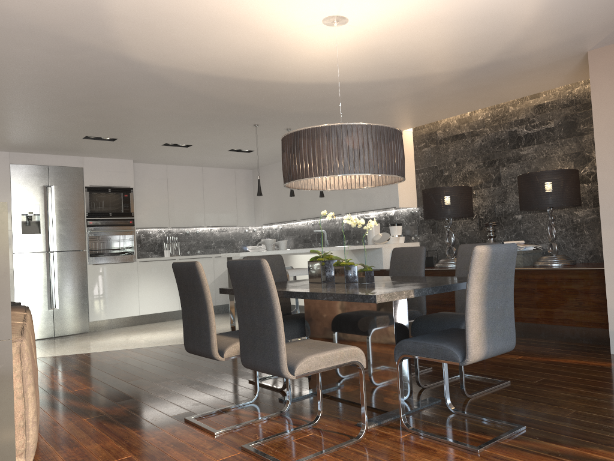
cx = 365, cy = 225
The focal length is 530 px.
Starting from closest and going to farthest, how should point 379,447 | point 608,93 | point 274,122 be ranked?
point 379,447
point 608,93
point 274,122

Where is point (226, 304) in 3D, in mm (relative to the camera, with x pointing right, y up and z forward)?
(-2331, -1322, 8862)

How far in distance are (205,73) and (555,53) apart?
115 inches

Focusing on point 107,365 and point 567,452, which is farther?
point 107,365

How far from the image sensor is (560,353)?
4428 mm

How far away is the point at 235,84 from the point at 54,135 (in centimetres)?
292

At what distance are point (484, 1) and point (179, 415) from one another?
10.7 feet

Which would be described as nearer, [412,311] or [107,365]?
[412,311]

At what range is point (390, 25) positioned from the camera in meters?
3.64

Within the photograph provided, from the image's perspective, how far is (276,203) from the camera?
29.8ft

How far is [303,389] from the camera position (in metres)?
3.77

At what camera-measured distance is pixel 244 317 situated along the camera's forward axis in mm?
2635

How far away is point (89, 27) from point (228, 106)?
6.70 feet

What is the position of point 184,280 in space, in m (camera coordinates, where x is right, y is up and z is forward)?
(-1.05, -0.32, 3.08)

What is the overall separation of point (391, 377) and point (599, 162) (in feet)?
8.50

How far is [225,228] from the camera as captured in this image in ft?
31.4

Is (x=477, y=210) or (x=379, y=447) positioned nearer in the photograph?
(x=379, y=447)

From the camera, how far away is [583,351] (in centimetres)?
445

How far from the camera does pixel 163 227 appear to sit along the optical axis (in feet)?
27.8

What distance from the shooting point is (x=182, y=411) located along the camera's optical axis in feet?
11.2

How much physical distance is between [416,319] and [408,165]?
12.4ft

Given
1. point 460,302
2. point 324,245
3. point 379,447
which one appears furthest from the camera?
point 324,245

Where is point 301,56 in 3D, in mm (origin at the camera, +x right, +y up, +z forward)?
(-492, 1320, 4121)
